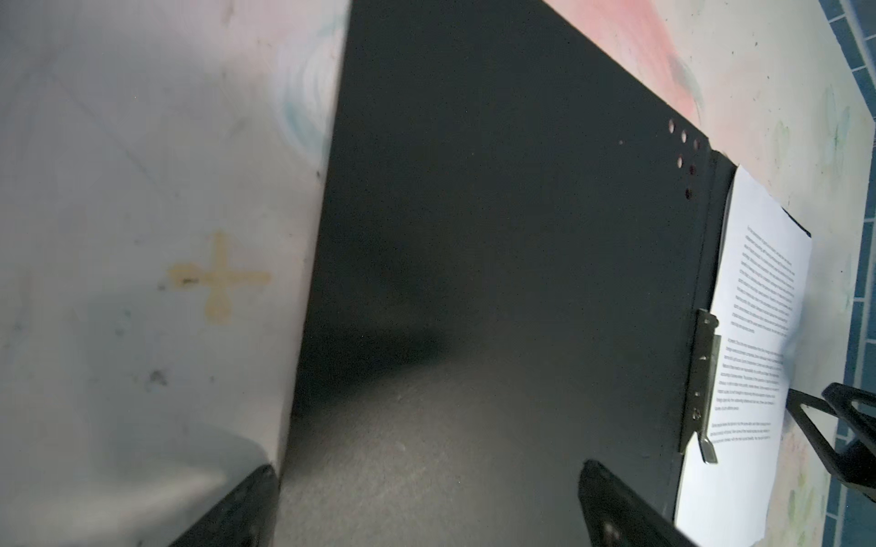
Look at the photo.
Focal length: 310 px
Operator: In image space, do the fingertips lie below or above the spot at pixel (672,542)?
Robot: Above
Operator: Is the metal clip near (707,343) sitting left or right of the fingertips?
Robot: Right
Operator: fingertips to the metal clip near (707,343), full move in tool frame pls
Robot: Right by 22.0 cm, then down by 4.8 cm, then forward by 13.1 cm
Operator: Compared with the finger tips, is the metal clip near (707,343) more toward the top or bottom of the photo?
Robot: Top
